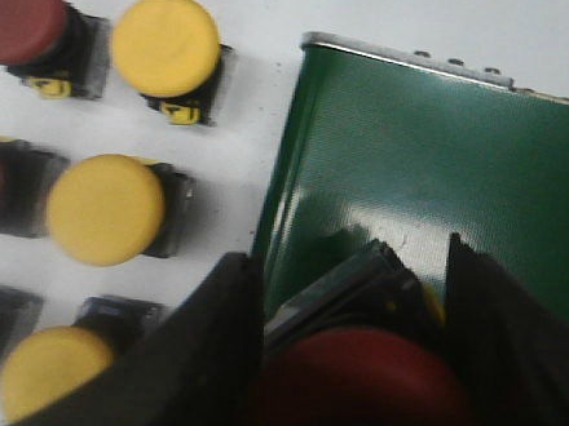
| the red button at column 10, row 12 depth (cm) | 22.6 |
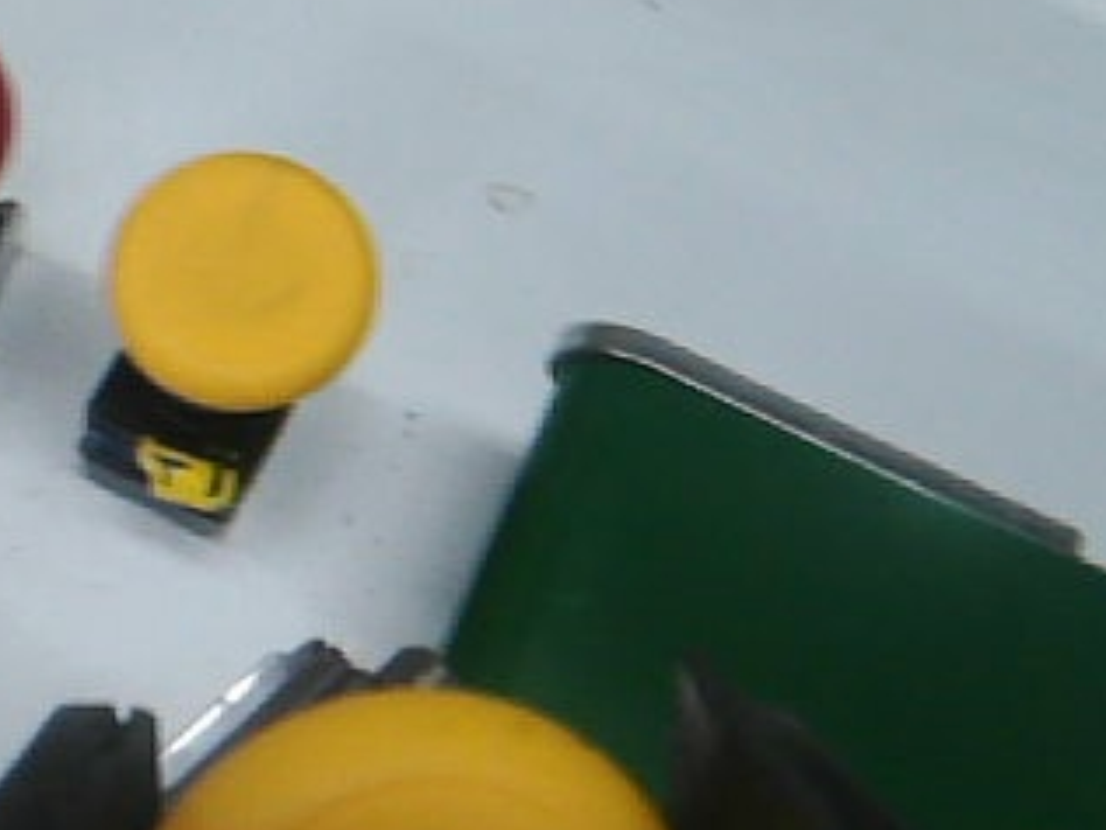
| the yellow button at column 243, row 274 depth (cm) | 23.9 |
